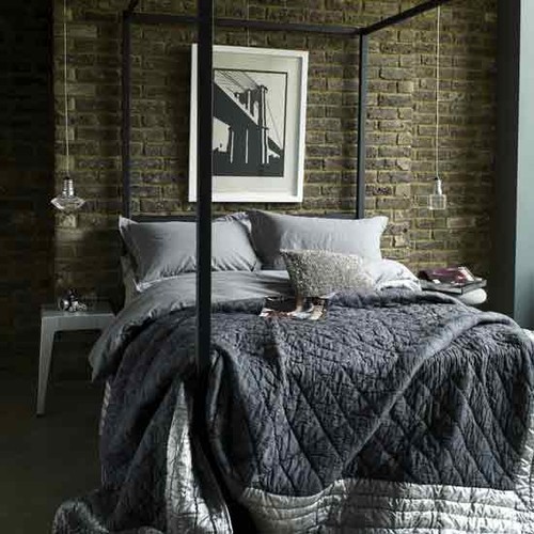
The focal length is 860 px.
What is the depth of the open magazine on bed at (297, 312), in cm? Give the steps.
Endpoints: (261, 308), (326, 309)
True size ≈ 29.1 cm
Apparent size = √((326 − 261)² + (309 − 308)²) = 65 px
Depth = focal length × true size ÷ apparent size = 860 × 29.1 ÷ 65 = 385.0 cm
